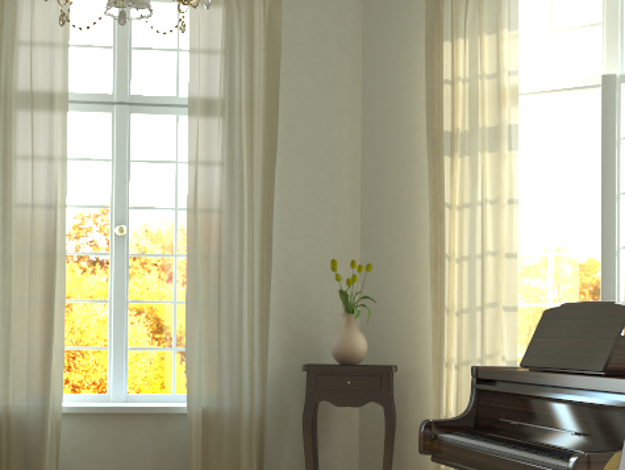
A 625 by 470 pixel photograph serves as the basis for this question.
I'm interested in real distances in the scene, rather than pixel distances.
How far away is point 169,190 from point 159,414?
4.60 ft

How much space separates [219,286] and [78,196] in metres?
1.09

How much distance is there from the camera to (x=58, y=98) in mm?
6607

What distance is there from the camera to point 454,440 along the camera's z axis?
16.9 ft

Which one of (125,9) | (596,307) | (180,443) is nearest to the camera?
(125,9)

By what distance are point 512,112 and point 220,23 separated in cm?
174

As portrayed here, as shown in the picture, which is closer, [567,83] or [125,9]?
[125,9]

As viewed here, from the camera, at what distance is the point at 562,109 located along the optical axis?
22.8ft

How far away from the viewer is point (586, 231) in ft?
22.3

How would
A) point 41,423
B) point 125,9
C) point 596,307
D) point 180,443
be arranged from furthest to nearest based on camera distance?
1. point 180,443
2. point 41,423
3. point 596,307
4. point 125,9

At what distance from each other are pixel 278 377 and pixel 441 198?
1.42 m

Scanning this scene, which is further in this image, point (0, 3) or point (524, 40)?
point (524, 40)

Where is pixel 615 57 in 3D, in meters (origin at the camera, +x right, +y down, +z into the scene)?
(1.65, -0.97, 6.78)

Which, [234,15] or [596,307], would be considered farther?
[234,15]

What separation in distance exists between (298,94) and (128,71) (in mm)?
1055

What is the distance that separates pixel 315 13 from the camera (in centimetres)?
721

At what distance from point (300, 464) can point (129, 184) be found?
1.99m

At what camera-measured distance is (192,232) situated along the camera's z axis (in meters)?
6.73

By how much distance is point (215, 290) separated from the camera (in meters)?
6.77

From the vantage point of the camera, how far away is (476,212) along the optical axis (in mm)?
6614

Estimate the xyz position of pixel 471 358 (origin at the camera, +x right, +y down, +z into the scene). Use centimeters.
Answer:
(87, 69, 656)

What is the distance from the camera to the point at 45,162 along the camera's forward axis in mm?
6537

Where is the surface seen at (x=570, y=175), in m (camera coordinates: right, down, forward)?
(1.45, -0.33, 6.88)
